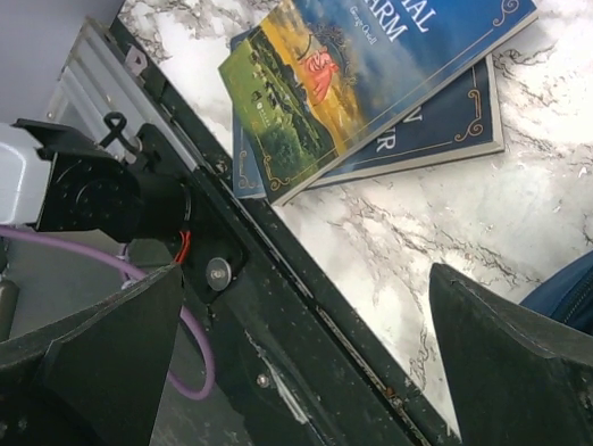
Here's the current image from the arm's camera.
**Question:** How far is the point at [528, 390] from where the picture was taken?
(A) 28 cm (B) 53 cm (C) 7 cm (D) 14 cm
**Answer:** (C) 7 cm

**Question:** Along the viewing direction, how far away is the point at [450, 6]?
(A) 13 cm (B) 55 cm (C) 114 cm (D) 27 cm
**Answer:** (D) 27 cm

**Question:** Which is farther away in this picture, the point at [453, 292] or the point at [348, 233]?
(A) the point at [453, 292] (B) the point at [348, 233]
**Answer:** (B) the point at [348, 233]

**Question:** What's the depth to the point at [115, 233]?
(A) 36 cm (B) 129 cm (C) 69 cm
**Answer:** (A) 36 cm

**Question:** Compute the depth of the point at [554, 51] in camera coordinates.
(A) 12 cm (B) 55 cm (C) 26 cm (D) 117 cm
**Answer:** (C) 26 cm

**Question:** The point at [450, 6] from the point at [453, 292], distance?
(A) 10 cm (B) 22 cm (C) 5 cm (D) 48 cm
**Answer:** (B) 22 cm

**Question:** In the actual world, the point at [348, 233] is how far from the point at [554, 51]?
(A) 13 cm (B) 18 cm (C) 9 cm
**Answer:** (B) 18 cm

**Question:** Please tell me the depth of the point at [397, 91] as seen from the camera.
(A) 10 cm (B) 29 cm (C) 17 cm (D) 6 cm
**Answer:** (B) 29 cm

